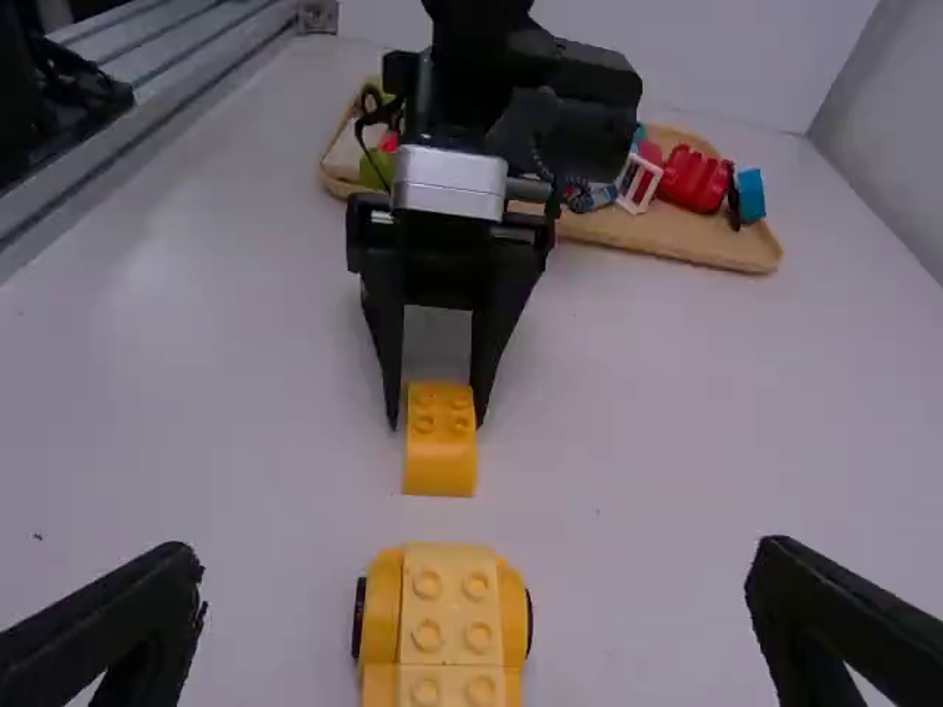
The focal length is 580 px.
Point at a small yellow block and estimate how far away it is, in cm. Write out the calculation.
Position in the image: (439, 467)
Edges: (439, 383), (439, 495)
Size in the image = 495 − 383 = 112 px
True size ≈ 5.3 cm
Depth = focal length × true size ÷ size in the image = 580 × 5.3 ÷ 112 = 27.4 cm
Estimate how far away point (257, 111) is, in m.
0.518
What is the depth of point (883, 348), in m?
0.417
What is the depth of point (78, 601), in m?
0.071
